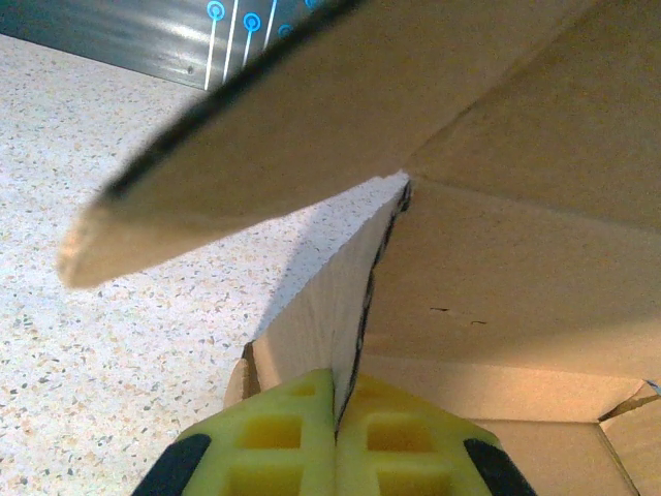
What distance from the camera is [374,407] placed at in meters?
0.073

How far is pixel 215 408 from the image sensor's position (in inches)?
8.73

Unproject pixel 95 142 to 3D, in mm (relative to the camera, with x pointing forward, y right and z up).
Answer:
(340, -201, 90)

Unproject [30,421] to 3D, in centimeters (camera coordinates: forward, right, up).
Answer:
(19.0, -14.3, -8.3)

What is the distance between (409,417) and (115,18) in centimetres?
48.4

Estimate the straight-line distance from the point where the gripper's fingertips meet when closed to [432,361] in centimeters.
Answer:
13.8

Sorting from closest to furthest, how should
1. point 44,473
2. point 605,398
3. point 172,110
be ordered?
point 44,473
point 605,398
point 172,110

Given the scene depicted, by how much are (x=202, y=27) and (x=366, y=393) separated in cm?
44.5

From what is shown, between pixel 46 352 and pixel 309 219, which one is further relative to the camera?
pixel 309 219

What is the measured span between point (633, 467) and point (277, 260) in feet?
0.926

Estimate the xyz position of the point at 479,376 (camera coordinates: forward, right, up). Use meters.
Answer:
(0.236, 0.088, -0.076)

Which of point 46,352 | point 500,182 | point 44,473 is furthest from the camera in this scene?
point 46,352

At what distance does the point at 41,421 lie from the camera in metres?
0.192

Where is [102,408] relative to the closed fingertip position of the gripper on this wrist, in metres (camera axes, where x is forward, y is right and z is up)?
(0.111, -0.118, -0.048)

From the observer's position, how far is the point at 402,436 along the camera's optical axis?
71mm

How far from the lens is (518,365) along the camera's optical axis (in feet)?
0.771

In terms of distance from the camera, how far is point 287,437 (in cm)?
7.0

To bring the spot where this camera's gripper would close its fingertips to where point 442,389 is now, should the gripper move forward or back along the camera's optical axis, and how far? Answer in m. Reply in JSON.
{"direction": "forward", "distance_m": 0.139}

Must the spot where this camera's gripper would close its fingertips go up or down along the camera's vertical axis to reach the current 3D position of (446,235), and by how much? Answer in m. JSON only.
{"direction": "up", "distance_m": 0.037}

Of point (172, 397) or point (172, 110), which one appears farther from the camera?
point (172, 110)

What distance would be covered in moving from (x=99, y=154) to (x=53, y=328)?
6.57 inches

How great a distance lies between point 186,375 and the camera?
22.9 centimetres

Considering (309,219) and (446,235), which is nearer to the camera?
(446,235)

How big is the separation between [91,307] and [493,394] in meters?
0.250

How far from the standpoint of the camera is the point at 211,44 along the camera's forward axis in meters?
0.426

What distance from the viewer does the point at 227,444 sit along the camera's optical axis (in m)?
0.061

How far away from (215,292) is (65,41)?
34.6 cm
